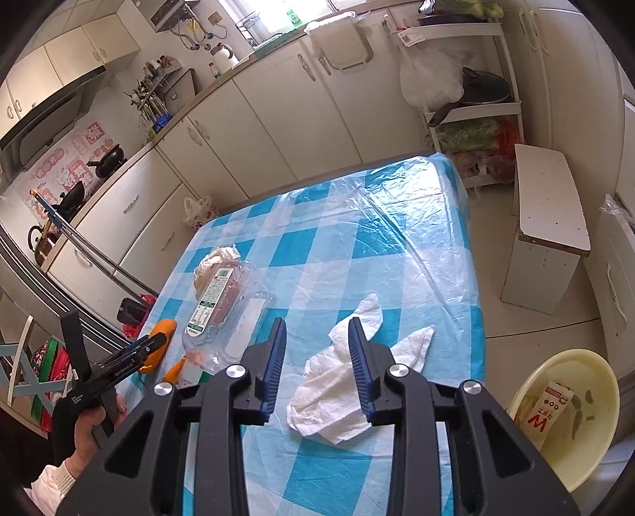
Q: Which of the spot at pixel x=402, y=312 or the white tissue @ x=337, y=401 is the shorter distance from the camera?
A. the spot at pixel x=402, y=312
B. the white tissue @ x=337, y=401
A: B. the white tissue @ x=337, y=401
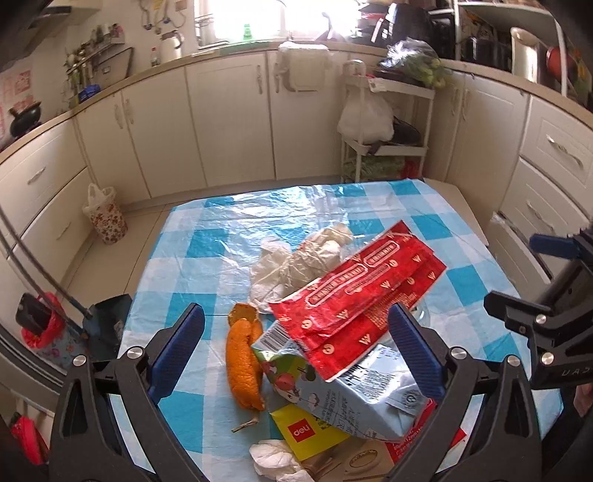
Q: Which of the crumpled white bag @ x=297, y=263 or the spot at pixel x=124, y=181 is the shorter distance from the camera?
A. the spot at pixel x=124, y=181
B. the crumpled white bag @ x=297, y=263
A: B. the crumpled white bag @ x=297, y=263
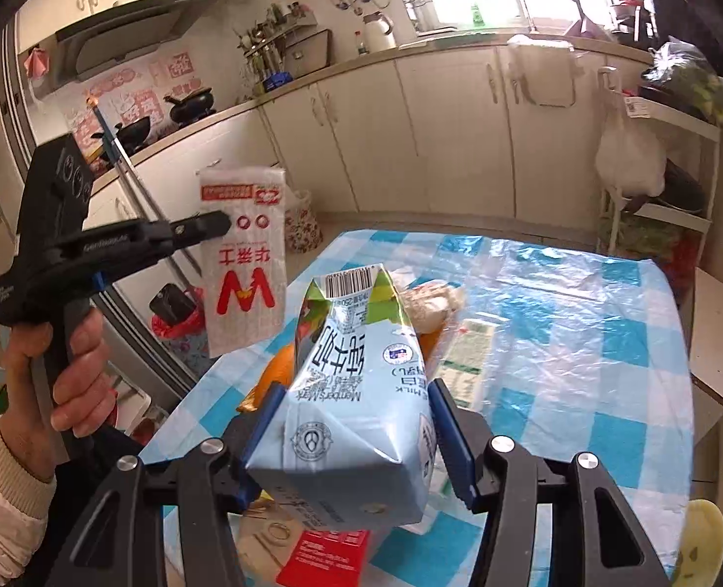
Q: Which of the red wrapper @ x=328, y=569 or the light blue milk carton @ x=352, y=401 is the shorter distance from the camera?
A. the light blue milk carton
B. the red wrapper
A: A. the light blue milk carton
